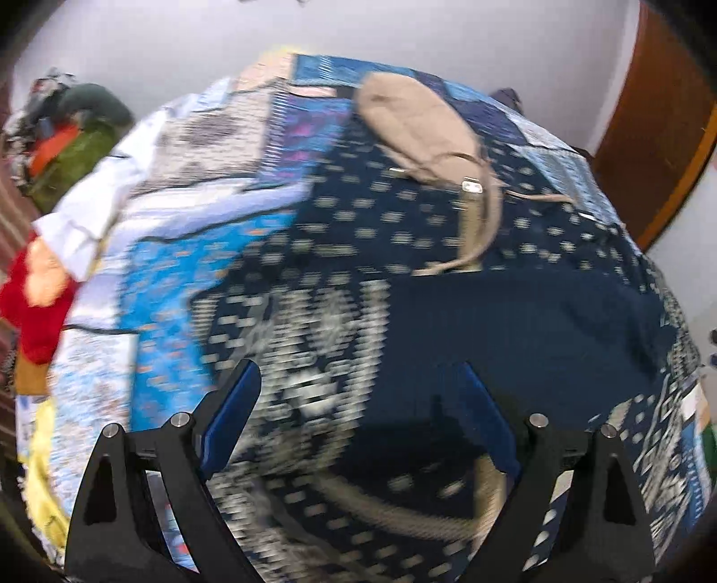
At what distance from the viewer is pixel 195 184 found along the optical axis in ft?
1.04

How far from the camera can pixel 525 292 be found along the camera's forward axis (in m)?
0.20

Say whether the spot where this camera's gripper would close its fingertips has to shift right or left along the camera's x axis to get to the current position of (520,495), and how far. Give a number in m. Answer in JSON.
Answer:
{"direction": "right", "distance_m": 0.037}

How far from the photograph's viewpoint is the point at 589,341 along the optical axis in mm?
168

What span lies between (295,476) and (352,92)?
0.58 meters

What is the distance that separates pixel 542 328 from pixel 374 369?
0.14 meters

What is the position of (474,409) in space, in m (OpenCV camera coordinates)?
(0.044, 0.046, 0.090)

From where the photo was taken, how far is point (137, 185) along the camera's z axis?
0.32 metres

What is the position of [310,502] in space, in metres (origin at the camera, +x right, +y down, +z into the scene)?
(-0.035, 0.155, 0.153)

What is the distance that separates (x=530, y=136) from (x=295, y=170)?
387 millimetres

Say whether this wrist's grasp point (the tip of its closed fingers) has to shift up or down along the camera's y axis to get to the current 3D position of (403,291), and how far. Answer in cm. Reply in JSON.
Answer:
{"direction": "up", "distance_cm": 3.2}

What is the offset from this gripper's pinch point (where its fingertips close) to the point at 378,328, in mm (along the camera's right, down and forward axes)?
(15, -4, 77)

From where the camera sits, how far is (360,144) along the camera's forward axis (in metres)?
0.27

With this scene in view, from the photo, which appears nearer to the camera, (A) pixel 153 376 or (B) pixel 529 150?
(A) pixel 153 376

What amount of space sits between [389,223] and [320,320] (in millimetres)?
98

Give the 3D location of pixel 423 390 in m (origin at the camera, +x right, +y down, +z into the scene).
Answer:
(0.045, 0.072, 0.181)

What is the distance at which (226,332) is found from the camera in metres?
0.22

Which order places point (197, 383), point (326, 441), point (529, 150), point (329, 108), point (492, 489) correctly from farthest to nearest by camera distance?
point (329, 108), point (529, 150), point (197, 383), point (326, 441), point (492, 489)

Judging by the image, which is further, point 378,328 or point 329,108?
point 329,108

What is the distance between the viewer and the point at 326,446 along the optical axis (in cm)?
17.4

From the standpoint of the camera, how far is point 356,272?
0.22 meters

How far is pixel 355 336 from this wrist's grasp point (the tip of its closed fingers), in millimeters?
77

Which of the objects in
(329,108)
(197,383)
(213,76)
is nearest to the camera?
(197,383)

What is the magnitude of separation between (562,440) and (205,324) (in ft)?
0.85

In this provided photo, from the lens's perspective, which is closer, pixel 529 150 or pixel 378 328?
pixel 378 328

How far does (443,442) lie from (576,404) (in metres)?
0.11

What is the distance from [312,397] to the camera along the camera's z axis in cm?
19.3
